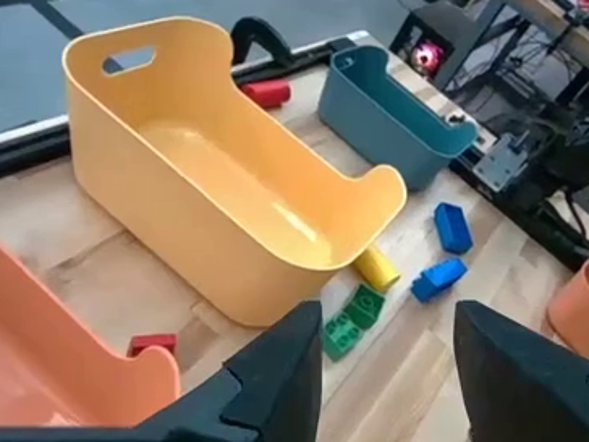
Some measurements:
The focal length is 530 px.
Operator: Pixel (159,122) vs pixel (112,187): is the first one nearer the camera?
(1) Yes (2) No
Robot: 2
Operator: Between pixel (207,292) and pixel (539,289), how much farther out is the latter?
(1) 8.6 inches (2) 6.1 inches
Robot: 1
Operator: Depth estimate for pixel (148,136), please.
(1) 13.9 inches (2) 53.9 inches (3) 21.8 inches (4) 34.3 inches
Robot: 3
Operator: What is the depth value of pixel (8,177)?
(1) 25.7 inches (2) 18.2 inches
Robot: 2
Operator: Quick one: depth of pixel (102,403)?
(1) 13.4 inches (2) 25.3 inches
Robot: 1
Operator: Checking: how far is pixel (8,177) from pixel (112,187)?
(1) 3.8 inches (2) 2.5 inches
Robot: 1
